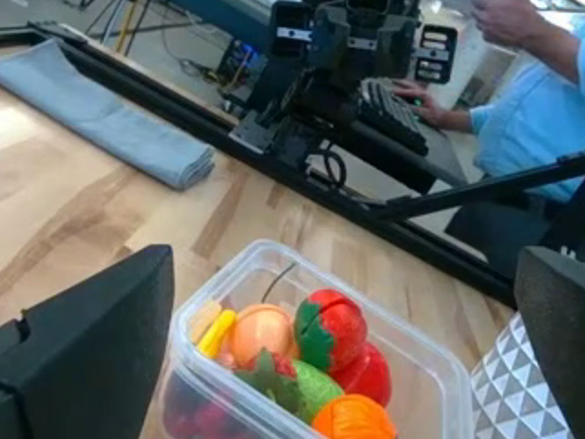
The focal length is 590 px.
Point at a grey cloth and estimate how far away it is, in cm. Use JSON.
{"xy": [37, 73], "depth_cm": 62.0}
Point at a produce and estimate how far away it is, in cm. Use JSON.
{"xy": [328, 319], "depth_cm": 35.1}
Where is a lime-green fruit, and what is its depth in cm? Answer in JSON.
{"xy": [319, 388], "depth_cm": 32.5}
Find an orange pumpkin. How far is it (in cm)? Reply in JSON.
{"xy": [352, 419], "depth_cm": 30.3}
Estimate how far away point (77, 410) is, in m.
0.069
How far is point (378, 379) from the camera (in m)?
0.367
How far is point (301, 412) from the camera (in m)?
0.317
